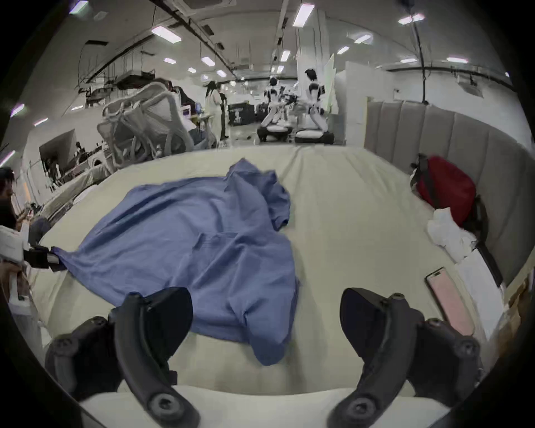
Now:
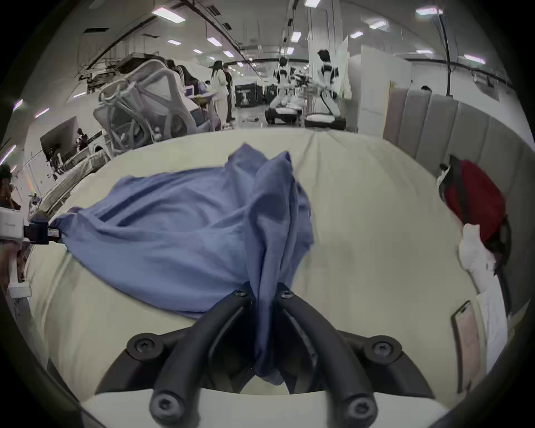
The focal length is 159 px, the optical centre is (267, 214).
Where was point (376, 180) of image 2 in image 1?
[348, 181]
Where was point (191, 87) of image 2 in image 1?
[188, 107]
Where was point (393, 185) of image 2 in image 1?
[364, 185]
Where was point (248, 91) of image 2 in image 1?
[241, 110]
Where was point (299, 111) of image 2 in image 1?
[289, 128]
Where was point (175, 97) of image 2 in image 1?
[175, 118]
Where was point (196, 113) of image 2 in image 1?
[194, 132]
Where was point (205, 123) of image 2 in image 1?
[202, 142]
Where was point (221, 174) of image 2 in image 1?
[222, 181]
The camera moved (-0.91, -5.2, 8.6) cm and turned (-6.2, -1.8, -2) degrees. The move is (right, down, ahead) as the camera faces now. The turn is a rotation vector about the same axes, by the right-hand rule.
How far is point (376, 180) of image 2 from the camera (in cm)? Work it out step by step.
Same point in image 1: (348, 181)
Lens distortion: too large to triangulate
Depth ~ 34.6 cm
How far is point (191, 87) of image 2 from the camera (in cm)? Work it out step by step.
Same point in image 1: (188, 107)
Lens distortion: too large to triangulate
Depth ~ 134.3 cm
